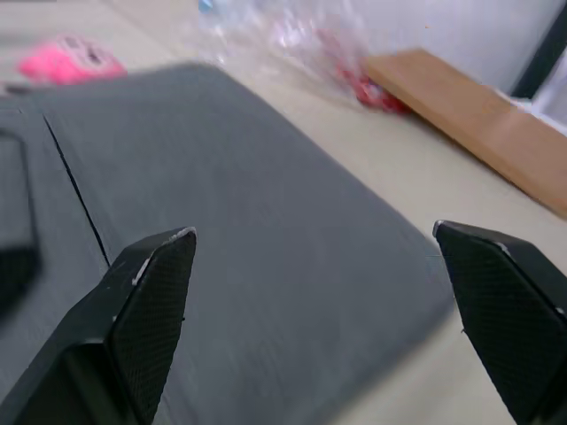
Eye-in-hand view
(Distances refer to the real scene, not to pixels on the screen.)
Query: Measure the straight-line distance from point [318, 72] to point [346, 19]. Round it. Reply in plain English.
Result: Looks like 8 centimeters.
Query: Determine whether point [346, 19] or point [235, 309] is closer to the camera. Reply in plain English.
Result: Pretty sure it's point [235, 309].
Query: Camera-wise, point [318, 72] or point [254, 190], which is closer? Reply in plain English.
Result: Point [254, 190] is closest.
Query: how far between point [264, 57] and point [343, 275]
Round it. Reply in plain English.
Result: Looks like 40 centimeters.
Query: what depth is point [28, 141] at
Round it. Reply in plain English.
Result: It's about 24 centimeters away.
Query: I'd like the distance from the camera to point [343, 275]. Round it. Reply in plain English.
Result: That's 21 centimeters.
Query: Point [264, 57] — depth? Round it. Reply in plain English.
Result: I'd estimate 50 centimeters.
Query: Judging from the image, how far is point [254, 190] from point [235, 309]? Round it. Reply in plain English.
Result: Somewhere around 9 centimeters.
